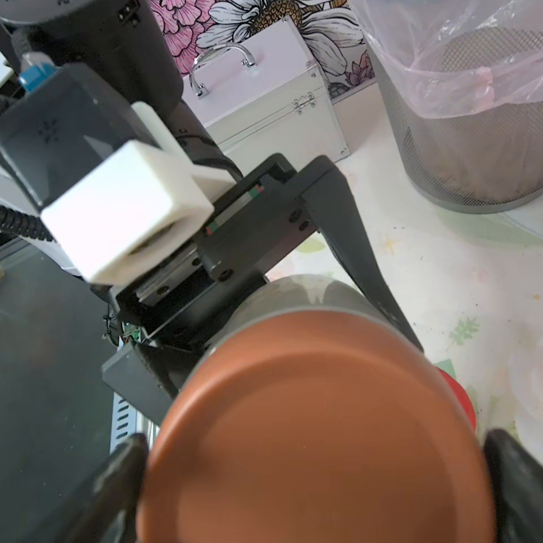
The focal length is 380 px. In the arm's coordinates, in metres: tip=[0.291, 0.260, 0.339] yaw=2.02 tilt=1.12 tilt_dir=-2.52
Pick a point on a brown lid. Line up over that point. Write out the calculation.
Brown lid: pixel (315, 450)
Going straight down, the gripper lands at: (317, 448)
Error right in the image ≈ 0.007 m
Error up in the image ≈ -0.003 m
Image right, in the arm's axes = (cos(yaw), sin(yaw)) = (cos(2.02), sin(2.02)) = (-0.434, 0.901)
Image up, in the arm's axes = (-sin(yaw), cos(yaw)) = (-0.901, -0.434)
Move = error right × image right + error up × image up = 0.007 × (-0.434, 0.901) + (-0.003) × (-0.901, -0.434) = (0.000, 0.008) m
Target = tip + move = (0.291, 0.260) + (0.000, 0.008) = (0.291, 0.268) m
Length of the move = √(0.000² + 0.008²) = 0.008 m
Lined up to begin with (within 0.02 m)? 0.008 < 0.02, so yes
